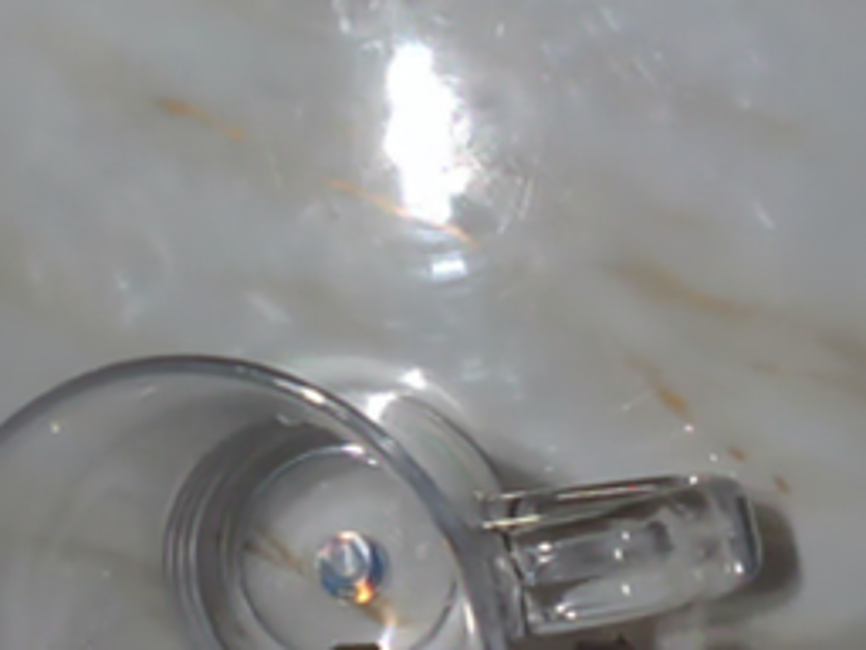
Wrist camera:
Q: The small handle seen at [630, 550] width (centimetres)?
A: 2.9
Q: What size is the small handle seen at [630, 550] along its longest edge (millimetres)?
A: 56
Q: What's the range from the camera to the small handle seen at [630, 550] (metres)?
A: 0.312
